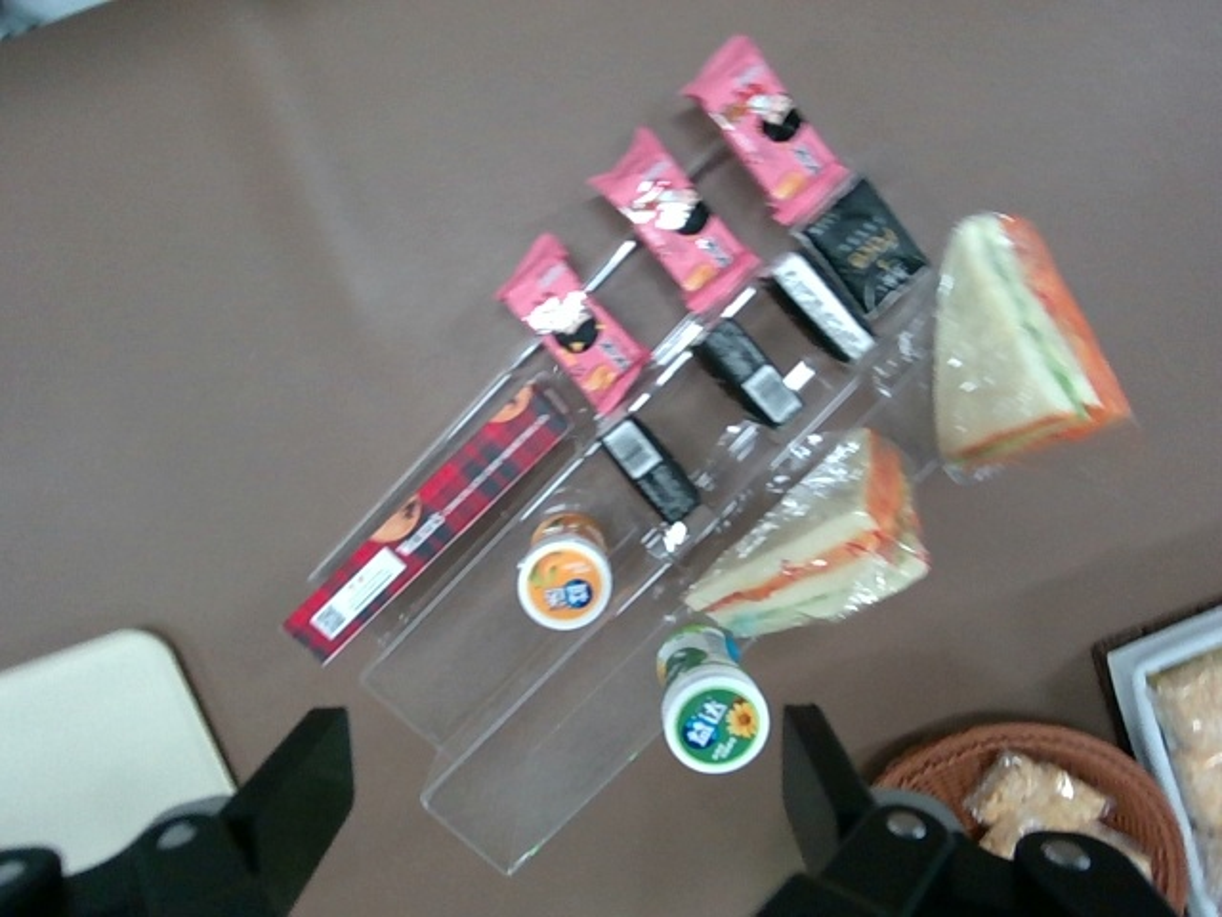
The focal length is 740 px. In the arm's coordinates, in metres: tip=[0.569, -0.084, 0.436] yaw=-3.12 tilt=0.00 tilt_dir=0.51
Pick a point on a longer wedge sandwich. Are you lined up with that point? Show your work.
Longer wedge sandwich: pixel (821, 539)
Where the gripper would land: (611, 454)
Offset right in the image ~ 0.109 m
Offset up in the image ~ -0.017 m
Image right, in the arm's axes = (cos(yaw), sin(yaw)) = (cos(-3.12), sin(-3.12)) = (-1.000, -0.022)
Image up, in the arm's axes = (-sin(yaw), cos(yaw)) = (0.022, -1.000)
Move = offset right * image right + offset up * image up = 0.109 * (-1.000, -0.022) + (-0.017) * (0.022, -1.000) = (-0.109, 0.015) m
Target = tip + move = (0.569, -0.084) + (-0.109, 0.015) = (0.460, -0.069) m
Distance to move = sqrt((-0.109)**2 + 0.015**2) = 0.110 m
Lined up (within 0.02 m)? 0.110 >= 0.02, so no
